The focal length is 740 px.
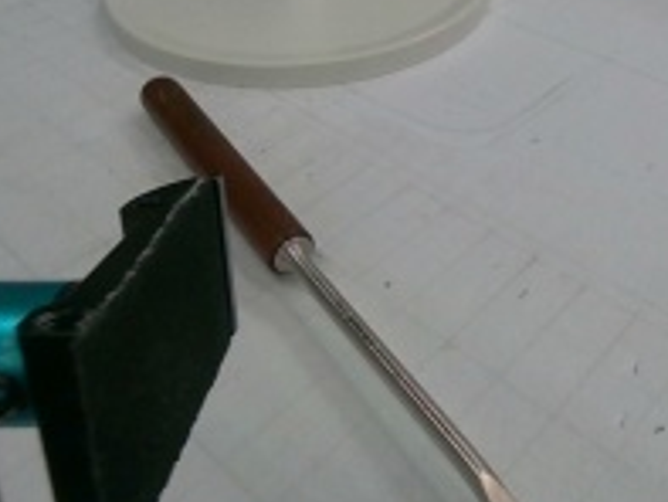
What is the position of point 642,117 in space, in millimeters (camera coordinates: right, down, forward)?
(133, -57, 301)

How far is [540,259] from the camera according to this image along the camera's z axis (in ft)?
0.814

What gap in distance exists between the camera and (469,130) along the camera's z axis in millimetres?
303

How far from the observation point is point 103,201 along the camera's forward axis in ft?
0.938

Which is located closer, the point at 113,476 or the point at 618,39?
the point at 113,476

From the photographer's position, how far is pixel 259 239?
24.9 cm

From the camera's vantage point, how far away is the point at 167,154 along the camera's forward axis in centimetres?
30.5

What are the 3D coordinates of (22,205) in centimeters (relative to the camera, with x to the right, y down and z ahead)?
(-11.5, -1.8, 28.8)

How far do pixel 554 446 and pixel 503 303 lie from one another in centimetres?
5.1

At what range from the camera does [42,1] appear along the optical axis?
1.345 feet

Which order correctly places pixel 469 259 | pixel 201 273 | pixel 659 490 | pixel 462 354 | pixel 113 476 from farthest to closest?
pixel 469 259
pixel 462 354
pixel 659 490
pixel 201 273
pixel 113 476

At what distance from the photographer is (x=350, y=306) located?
0.757ft

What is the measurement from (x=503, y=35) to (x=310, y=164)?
13.6cm

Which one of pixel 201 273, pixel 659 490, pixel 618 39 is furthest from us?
pixel 618 39

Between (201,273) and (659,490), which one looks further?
(659,490)

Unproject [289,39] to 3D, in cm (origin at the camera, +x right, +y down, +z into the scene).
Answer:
(-2.0, -9.9, 34.1)

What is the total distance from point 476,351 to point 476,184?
78 millimetres

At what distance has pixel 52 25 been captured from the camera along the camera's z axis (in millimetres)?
390

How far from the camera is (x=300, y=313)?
0.789ft

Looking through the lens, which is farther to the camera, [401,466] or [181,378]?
[401,466]

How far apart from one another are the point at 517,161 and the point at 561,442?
0.404ft

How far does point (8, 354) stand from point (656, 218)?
235 millimetres

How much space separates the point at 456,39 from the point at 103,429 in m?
0.317
